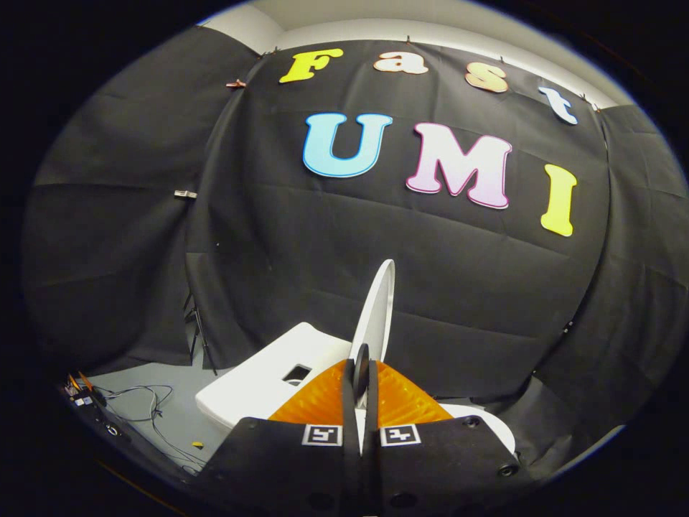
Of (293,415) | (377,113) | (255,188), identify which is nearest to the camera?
(293,415)

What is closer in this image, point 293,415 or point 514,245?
point 293,415

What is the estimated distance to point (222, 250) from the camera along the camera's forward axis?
35.54 inches

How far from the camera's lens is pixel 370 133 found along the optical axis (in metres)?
0.71

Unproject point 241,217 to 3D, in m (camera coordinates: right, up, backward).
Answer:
(-0.411, 0.186, -0.862)

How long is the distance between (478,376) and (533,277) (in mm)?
480

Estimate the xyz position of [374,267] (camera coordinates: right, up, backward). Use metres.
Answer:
(0.094, -0.032, -0.743)

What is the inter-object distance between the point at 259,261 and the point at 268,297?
16.1 centimetres

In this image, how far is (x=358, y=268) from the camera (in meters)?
0.76

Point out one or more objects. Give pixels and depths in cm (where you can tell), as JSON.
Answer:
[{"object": "white toilet tank", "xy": [264, 384], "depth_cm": 28.4}, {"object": "white toilet lid", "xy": [377, 309]}, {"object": "black cloth wall", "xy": [472, 287], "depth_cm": 66.4}, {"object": "thin dark stand leg", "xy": [201, 337]}]

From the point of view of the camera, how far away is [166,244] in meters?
0.81

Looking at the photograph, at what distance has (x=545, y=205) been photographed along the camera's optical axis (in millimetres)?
565

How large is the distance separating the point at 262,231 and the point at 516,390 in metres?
1.33

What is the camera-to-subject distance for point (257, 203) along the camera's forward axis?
836 mm

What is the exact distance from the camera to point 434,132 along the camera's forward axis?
0.65 meters

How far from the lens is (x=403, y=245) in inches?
28.07

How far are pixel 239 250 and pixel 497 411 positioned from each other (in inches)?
55.96

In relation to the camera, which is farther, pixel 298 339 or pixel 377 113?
pixel 377 113
